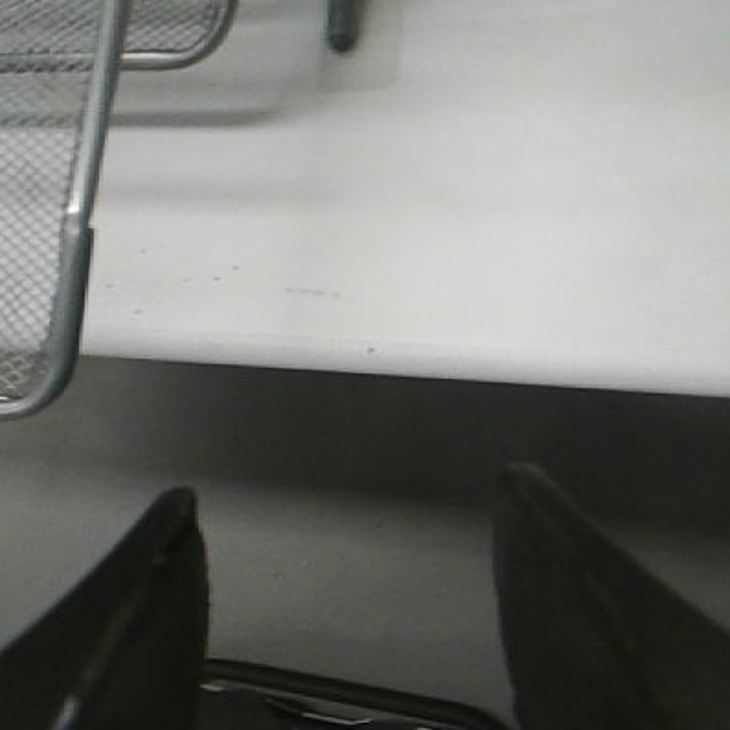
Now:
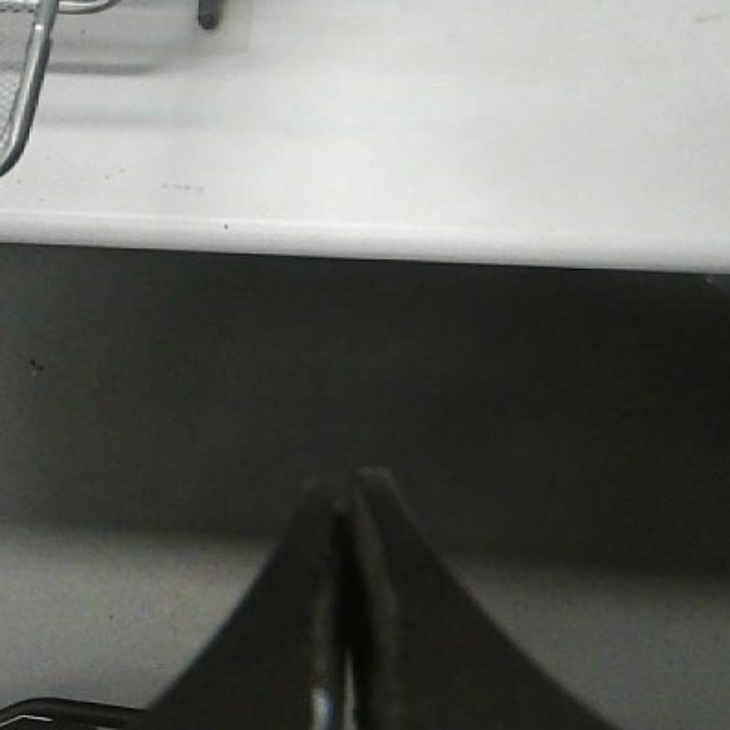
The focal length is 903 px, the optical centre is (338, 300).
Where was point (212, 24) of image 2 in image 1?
[348, 45]
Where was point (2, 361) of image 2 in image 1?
hidden
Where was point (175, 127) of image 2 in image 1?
[303, 202]
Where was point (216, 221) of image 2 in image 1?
[362, 344]
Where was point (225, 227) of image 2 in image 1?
[375, 352]
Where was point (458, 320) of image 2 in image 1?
hidden
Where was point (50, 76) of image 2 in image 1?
[139, 129]
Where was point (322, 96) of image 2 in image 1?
[507, 149]
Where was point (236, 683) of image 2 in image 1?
on the gripper
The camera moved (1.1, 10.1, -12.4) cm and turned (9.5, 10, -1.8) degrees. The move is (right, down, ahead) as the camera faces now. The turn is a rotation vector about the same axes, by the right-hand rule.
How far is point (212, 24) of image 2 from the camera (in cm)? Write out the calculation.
In image 1: (348, 45)
Lens distortion: small
Corrected for the turn = (348, 45) rotated by (-9.5, -10, 1.8) degrees = (197, 197)
Shift in y = 197 - 24 = 173 px
Pixels from centre = 197 - 300 = -103 px
Depth = (focal length × move down - pixels from centre × move ahead) / shift = (903 × 10.1 - (-103) × (-12.4)) / 173 = (9120.3 - 1277.2) / 173 = 7843.1 / 173 = 45.3 cm
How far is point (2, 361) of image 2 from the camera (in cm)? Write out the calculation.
In image 1: hidden, so can't triangulate
Depth by eye ≈ 120.6 cm
